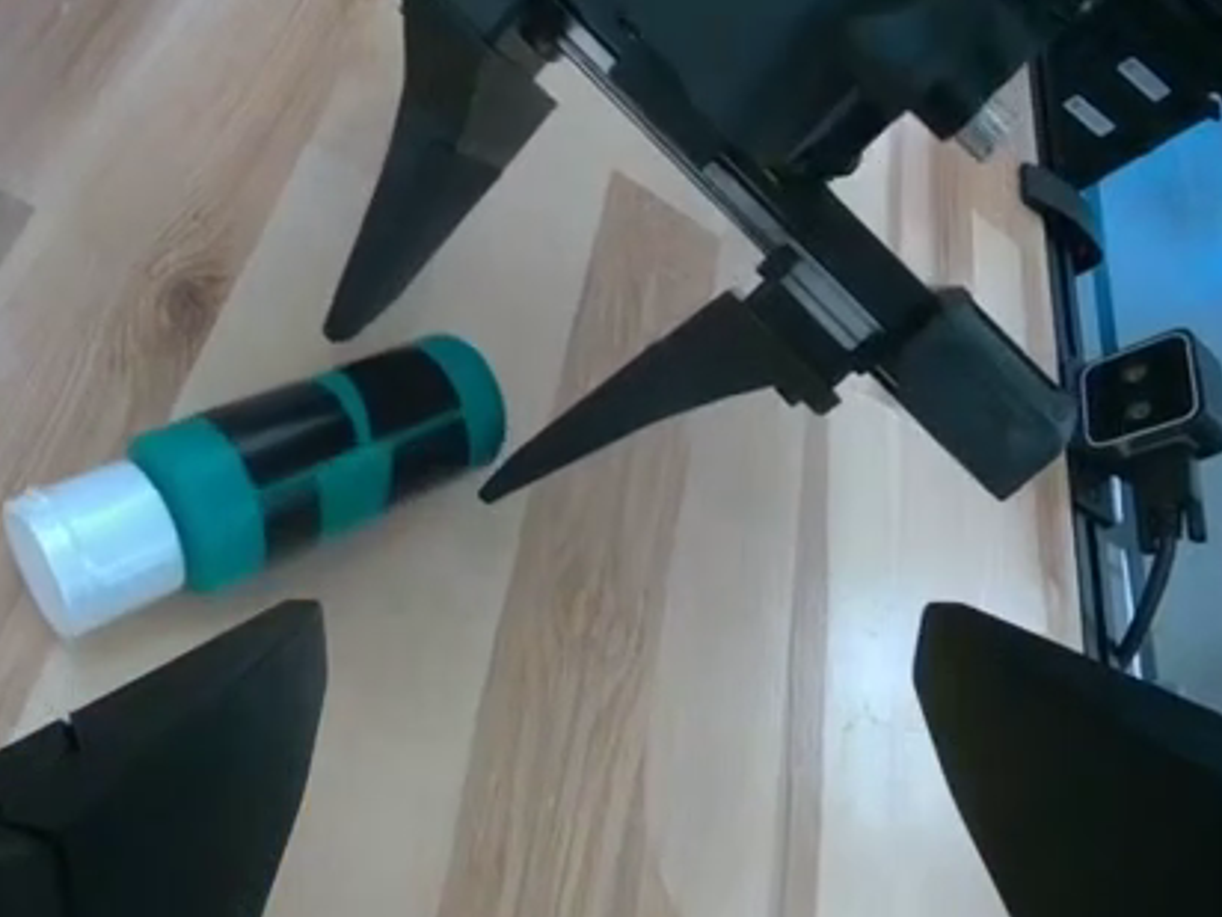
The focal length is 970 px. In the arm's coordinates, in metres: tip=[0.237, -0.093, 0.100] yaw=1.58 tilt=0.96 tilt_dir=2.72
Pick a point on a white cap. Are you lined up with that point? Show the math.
White cap: at (90, 526)
Spot straight below the gripper: (320, 782)
Gap right in the picture ≈ -0.055 m
Gap up in the picture ≈ 0.035 m
Picture right, in the arm's axes = (cos(yaw), sin(yaw)) = (cos(1.58), sin(1.58)) = (-0.009, 1.000)
Picture up, in the arm's axes = (-sin(yaw), cos(yaw)) = (-1.000, -0.009)
Move = gap right × picture right + gap up × picture up = -0.055 × (-0.009, 1.000) + 0.035 × (-1.000, -0.009) = (-0.035, -0.055) m
Goal = tip + move = (0.237, -0.093) + (-0.035, -0.055) = (0.202, -0.148) m
Distance to move = √((-0.035)² + (-0.055)²) = 0.065 m
Lined up (within 0.02 m)? 0.065 ≥ 0.02, so no
